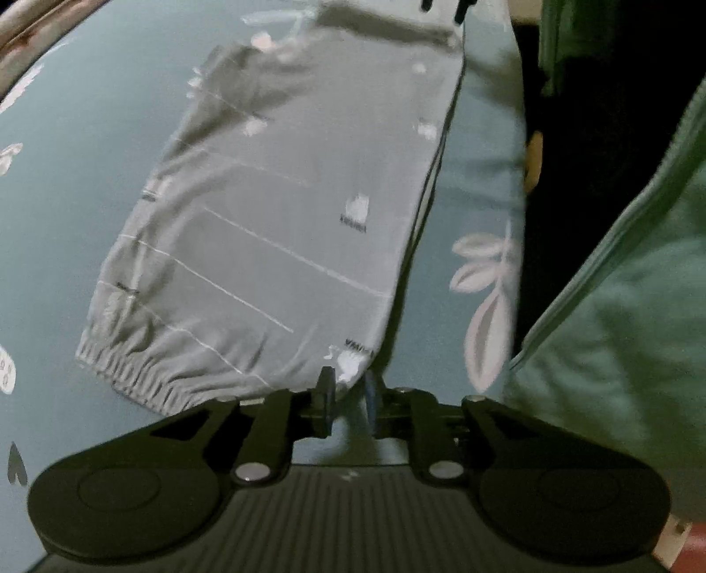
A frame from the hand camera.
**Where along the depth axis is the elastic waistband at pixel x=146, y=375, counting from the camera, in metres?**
The elastic waistband at pixel x=146, y=375 sits about 0.177 m away.

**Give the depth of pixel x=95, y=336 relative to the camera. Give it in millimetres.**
Approximately 183 mm.

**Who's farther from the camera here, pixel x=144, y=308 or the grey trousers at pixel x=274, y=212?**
It's the grey trousers at pixel x=274, y=212.

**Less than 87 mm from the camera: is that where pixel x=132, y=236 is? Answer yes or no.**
no

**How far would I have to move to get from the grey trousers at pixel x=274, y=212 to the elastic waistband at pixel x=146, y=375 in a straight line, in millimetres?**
Approximately 141 mm.

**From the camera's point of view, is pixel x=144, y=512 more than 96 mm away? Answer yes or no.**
no

